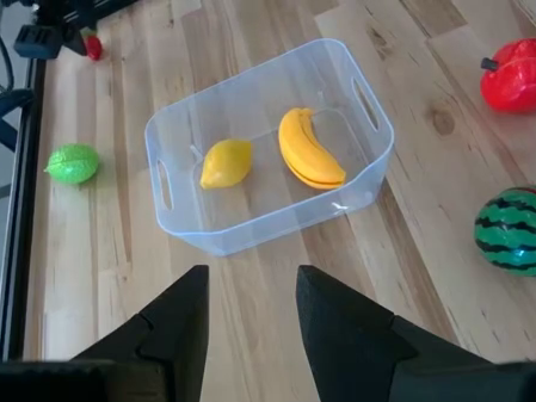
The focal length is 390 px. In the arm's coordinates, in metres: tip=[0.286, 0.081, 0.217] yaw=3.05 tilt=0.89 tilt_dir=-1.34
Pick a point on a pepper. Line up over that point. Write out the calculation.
Pepper: at (528, 79)
Spot straight below the gripper: (346, 368)
Error right in the picture ≈ 0.171 m
Error up in the picture ≈ 0.200 m
Picture right, in the arm's axes = (cos(yaw), sin(yaw)) = (cos(3.05), sin(3.05)) = (-0.996, 0.091)
Picture up, in the arm's axes = (-sin(yaw), cos(yaw)) = (-0.091, -0.996)
Move = error right · picture right + error up · picture up = 0.171 · (-0.996, 0.091) + 0.200 · (-0.091, -0.996) = (-0.189, -0.184) m
Target = tip + move = (0.286, 0.081) + (-0.189, -0.184) = (0.097, -0.103) m
Distance to move = √((-0.189)² + (-0.184)²) = 0.264 m
Lined up already (within 0.02 m)? 0.264 ≥ 0.02, so no
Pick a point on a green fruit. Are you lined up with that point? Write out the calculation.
Green fruit: at (74, 160)
Spot straight below the gripper: (346, 368)
Error right in the picture ≈ -0.268 m
Error up in the picture ≈ 0.237 m
Picture right, in the arm's axes = (cos(yaw), sin(yaw)) = (cos(3.05), sin(3.05)) = (-0.996, 0.091)
Picture up, in the arm's axes = (-sin(yaw), cos(yaw)) = (-0.091, -0.996)
Move = error right · picture right + error up · picture up = -0.268 · (-0.996, 0.091) + 0.237 · (-0.091, -0.996) = (0.245, -0.260) m
Target = tip + move = (0.286, 0.081) + (0.245, -0.260) = (0.531, -0.179) m
Distance to move = √(0.245² + (-0.260)²) = 0.357 m
Lined up (within 0.02 m)? 0.357 ≥ 0.02, so no
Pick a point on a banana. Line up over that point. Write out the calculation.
Banana: at (313, 165)
Spot straight below the gripper: (346, 368)
Error right in the picture ≈ 0.000 m
Error up in the picture ≈ 0.163 m
Picture right, in the arm's axes = (cos(yaw), sin(yaw)) = (cos(3.05), sin(3.05)) = (-0.996, 0.091)
Picture up, in the arm's axes = (-sin(yaw), cos(yaw)) = (-0.091, -0.996)
Move = error right · picture right + error up · picture up = 0.000 · (-0.996, 0.091) + 0.163 · (-0.091, -0.996) = (-0.015, -0.162) m
Target = tip + move = (0.286, 0.081) + (-0.015, -0.162) = (0.271, -0.081) m
Distance to move = √((-0.015)² + (-0.162)²) = 0.163 m
Lined up already (within 0.02 m)? 0.163 ≥ 0.02, so no
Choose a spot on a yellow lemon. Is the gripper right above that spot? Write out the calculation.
Yellow lemon: at (228, 155)
Spot straight below the gripper: (346, 368)
Error right in the picture ≈ -0.079 m
Error up in the picture ≈ 0.195 m
Picture right, in the arm's axes = (cos(yaw), sin(yaw)) = (cos(3.05), sin(3.05)) = (-0.996, 0.091)
Picture up, in the arm's axes = (-sin(yaw), cos(yaw)) = (-0.091, -0.996)
Move = error right · picture right + error up · picture up = -0.079 · (-0.996, 0.091) + 0.195 · (-0.091, -0.996) = (0.061, -0.201) m
Target = tip + move = (0.286, 0.081) + (0.061, -0.201) = (0.347, -0.120) m
Distance to move = √(0.061² + (-0.201)²) = 0.210 m
Lined up (within 0.02 m)? 0.210 ≥ 0.02, so no
